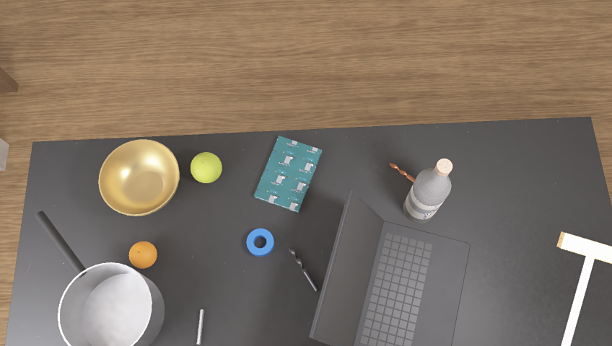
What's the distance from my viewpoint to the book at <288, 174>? 1.4 meters
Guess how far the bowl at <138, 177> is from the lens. 1.4 meters
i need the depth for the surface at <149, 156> 1.4 meters
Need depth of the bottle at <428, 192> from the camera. 1.2 meters
